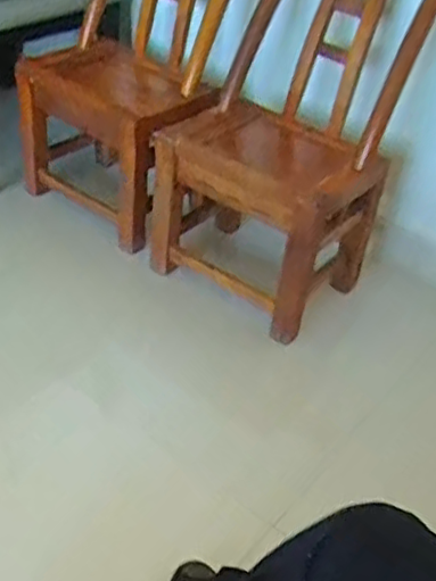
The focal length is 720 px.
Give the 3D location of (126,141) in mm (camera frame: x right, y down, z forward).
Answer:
(-177, -287, 1426)

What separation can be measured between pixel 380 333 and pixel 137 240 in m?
0.63

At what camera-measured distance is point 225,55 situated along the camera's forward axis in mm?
1535

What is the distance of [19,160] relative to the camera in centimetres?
168.9

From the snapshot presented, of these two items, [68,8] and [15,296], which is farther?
[15,296]

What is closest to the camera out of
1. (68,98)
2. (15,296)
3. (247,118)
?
(247,118)

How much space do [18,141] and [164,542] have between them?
1.05 meters

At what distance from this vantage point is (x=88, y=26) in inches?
64.59

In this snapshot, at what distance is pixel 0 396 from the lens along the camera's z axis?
192.1 cm

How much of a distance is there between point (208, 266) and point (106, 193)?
14.83 inches

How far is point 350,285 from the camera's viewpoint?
165.4 centimetres

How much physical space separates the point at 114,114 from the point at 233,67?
300 millimetres

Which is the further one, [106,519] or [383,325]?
[106,519]

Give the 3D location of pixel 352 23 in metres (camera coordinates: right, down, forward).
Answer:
(0.242, -0.479, 1.355)

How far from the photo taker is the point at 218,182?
1306 millimetres

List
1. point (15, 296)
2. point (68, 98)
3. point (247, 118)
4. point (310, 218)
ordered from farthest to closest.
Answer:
point (15, 296), point (68, 98), point (247, 118), point (310, 218)

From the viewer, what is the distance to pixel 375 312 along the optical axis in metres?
1.70

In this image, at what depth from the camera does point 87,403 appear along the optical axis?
193.9cm

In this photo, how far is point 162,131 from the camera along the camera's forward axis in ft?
4.50

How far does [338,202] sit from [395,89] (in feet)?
0.79

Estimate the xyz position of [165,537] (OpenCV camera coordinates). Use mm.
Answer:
(-135, 636, 1808)

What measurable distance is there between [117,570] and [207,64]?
4.203 ft
